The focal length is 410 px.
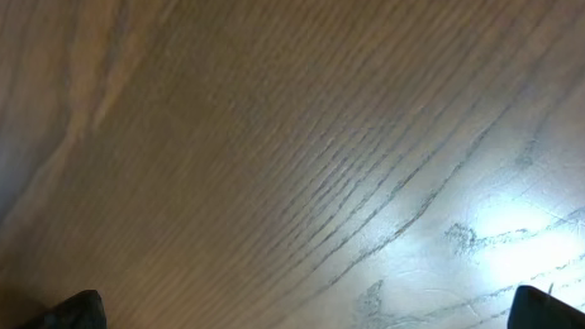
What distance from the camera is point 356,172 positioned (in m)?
0.213

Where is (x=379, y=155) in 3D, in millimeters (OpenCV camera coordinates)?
(44, -5, 207)

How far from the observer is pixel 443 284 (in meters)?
0.227

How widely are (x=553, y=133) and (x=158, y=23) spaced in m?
0.197

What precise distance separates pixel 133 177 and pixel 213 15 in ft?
0.354

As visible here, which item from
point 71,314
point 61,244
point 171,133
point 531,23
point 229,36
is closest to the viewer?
point 71,314

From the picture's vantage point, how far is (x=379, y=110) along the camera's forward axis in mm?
199

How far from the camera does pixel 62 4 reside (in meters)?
0.216

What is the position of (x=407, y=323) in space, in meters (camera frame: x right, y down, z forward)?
(0.069, 0.095, 0.242)

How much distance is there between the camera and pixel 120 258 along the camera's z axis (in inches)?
10.75

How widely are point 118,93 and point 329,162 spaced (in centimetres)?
12.1

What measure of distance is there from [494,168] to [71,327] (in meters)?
0.186

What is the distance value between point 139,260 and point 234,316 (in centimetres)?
7.3

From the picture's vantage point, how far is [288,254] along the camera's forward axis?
24.2 centimetres

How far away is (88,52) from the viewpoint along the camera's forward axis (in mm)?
222

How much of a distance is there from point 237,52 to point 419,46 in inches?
3.41

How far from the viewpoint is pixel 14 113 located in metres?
0.248

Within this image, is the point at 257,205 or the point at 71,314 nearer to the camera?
the point at 71,314

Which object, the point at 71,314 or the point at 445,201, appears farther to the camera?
the point at 445,201

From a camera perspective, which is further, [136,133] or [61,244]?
[61,244]

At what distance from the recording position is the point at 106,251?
0.273 m

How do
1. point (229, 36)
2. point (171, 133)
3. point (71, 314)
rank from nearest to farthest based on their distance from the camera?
1. point (71, 314)
2. point (229, 36)
3. point (171, 133)

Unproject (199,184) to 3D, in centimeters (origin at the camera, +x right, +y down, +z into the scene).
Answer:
(-5.3, 1.1, 23.7)
